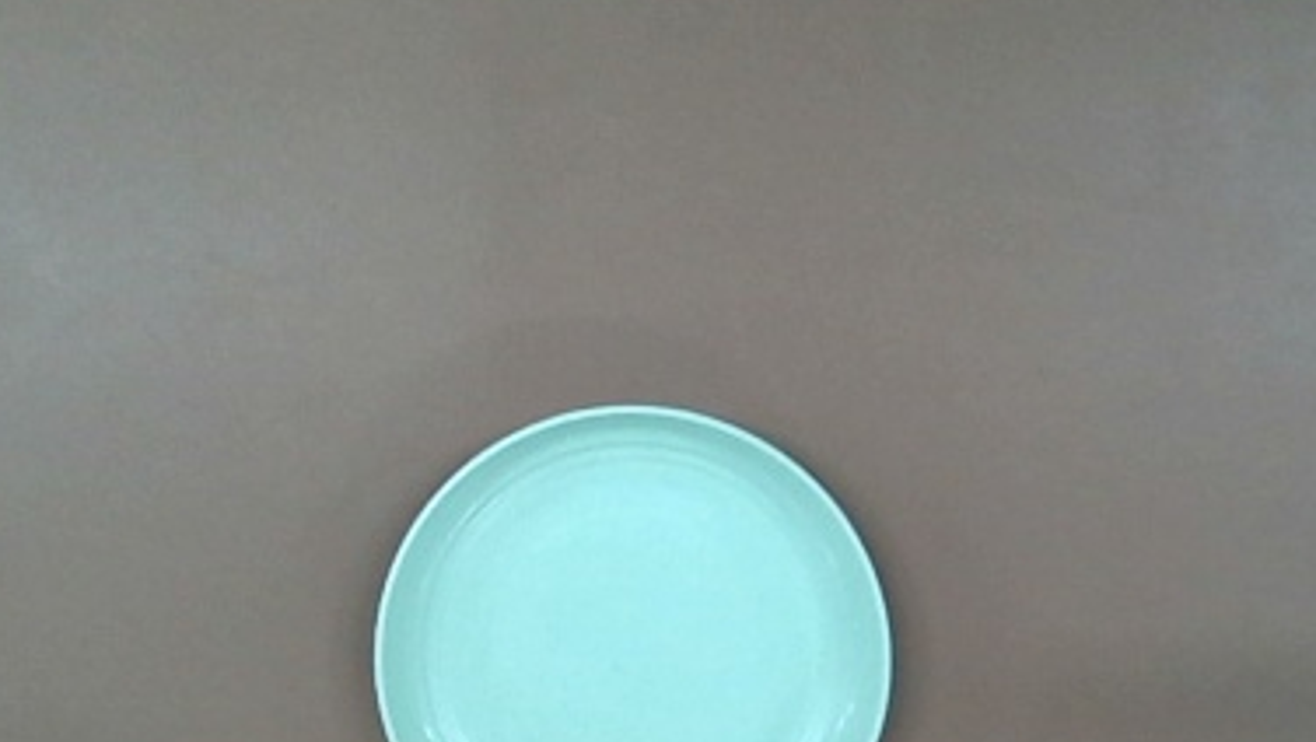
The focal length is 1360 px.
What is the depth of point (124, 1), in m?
0.517
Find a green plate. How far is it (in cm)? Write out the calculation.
Position in the image: (635, 656)
Edge pixels: (372, 659), (894, 659)
Apparent size = 894 - 372 = 522 px
Actual size ≈ 20.1 cm
Depth = focal length · actual size / apparent size = 1360 · 20.1 / 522 = 52.4 cm
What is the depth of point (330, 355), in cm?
53.3
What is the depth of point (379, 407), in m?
0.536
